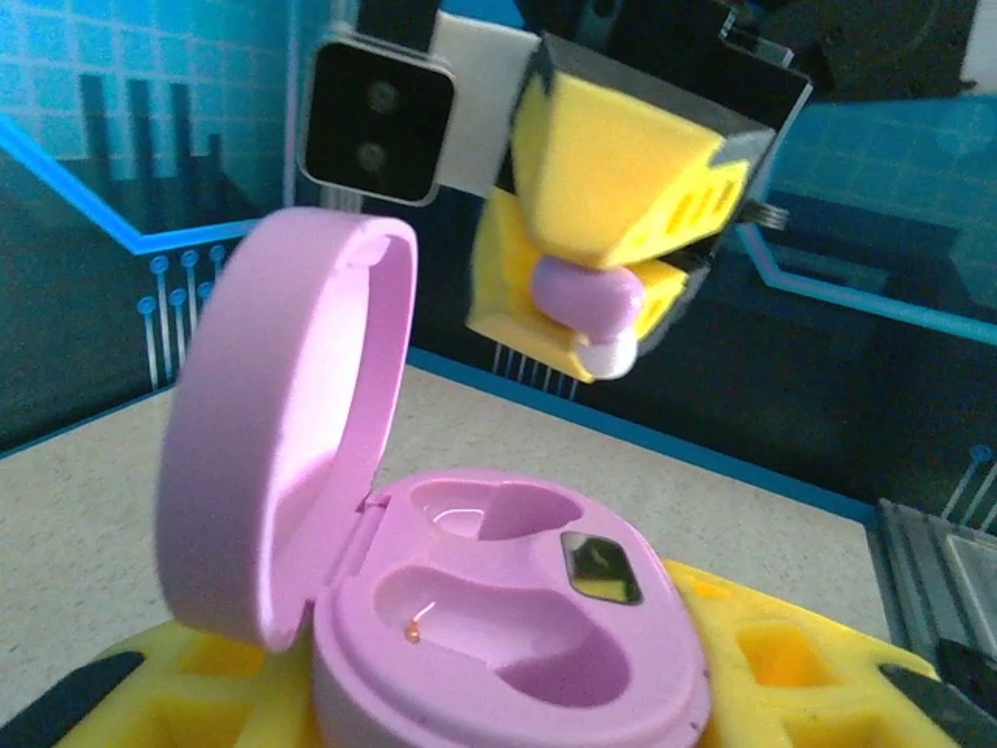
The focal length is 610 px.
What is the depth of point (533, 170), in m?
0.114
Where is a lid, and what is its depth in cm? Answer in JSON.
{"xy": [285, 396], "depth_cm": 4.6}
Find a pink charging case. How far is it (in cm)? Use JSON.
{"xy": [483, 608], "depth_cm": 6.3}
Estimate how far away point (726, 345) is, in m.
0.679
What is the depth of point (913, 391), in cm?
61.8
